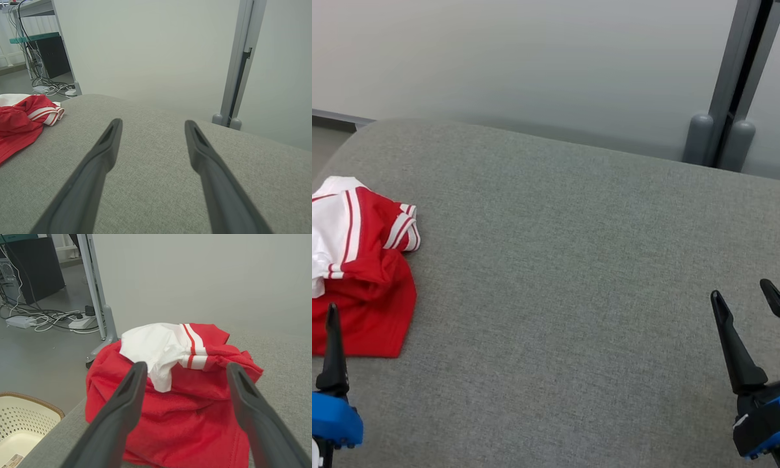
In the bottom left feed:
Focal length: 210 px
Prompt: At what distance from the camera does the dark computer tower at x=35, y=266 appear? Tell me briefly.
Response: From the lens, the dark computer tower at x=35, y=266 is about 1617 millimetres away.

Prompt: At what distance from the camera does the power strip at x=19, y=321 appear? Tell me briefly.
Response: From the lens, the power strip at x=19, y=321 is about 1423 millimetres away.

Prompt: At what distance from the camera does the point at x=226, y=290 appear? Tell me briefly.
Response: From the lens, the point at x=226, y=290 is about 689 millimetres away.

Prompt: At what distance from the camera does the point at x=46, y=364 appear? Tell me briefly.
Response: From the lens, the point at x=46, y=364 is about 1019 millimetres away.

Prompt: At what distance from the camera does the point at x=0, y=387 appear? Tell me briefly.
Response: From the lens, the point at x=0, y=387 is about 908 millimetres away.

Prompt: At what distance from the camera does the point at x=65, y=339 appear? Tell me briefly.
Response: From the lens, the point at x=65, y=339 is about 1206 millimetres away.

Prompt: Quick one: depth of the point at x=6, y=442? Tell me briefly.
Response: The distance from the camera to the point at x=6, y=442 is 695 millimetres.

